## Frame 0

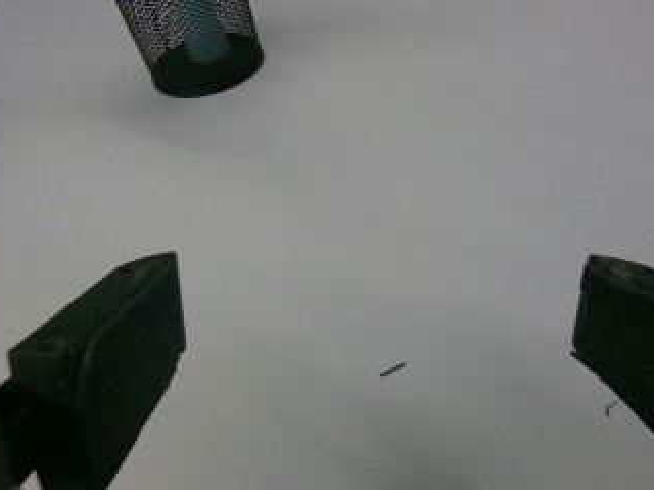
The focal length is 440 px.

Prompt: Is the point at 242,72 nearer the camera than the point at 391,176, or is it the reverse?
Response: the point at 391,176

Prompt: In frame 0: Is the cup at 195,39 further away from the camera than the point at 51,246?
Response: yes

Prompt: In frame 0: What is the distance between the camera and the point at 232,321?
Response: around 0.182 m

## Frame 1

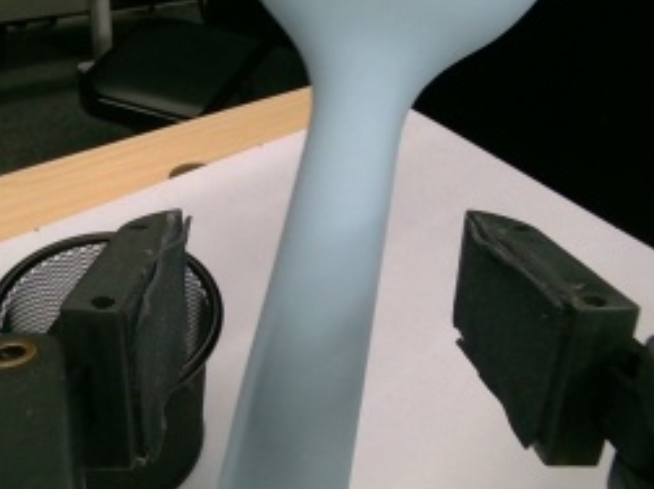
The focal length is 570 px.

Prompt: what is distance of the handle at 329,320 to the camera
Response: around 0.120 m

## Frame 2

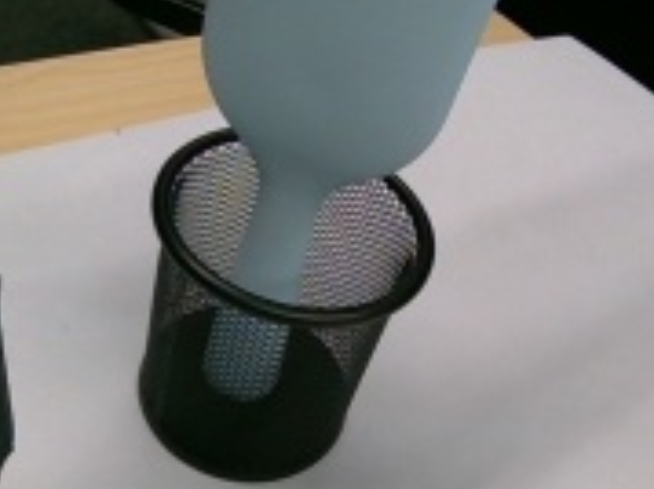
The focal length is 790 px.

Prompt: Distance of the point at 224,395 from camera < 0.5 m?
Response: yes

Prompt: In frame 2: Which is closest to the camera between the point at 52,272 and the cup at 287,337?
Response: the cup at 287,337

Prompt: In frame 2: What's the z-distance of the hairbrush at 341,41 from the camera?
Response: around 0.201 m

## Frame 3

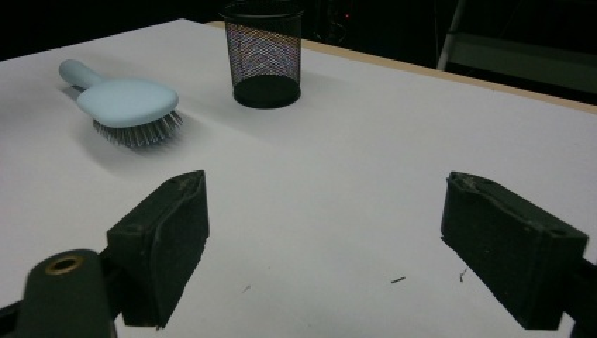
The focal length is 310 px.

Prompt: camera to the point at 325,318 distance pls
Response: around 0.169 m

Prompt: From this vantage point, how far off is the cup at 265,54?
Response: around 0.311 m

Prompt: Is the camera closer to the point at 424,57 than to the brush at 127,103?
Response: no

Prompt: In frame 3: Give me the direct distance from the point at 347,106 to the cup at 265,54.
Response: around 0.110 m

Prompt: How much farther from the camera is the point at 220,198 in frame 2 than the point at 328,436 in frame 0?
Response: 0.129 m

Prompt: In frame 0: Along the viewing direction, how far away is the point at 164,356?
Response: around 0.082 m

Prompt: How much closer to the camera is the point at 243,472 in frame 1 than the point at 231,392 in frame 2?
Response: 0.130 m

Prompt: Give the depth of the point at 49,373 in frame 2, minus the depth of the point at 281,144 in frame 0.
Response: 0.043 m

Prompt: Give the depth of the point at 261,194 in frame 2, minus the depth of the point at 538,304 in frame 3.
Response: 0.186 m

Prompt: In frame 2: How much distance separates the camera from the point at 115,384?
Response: around 0.303 m

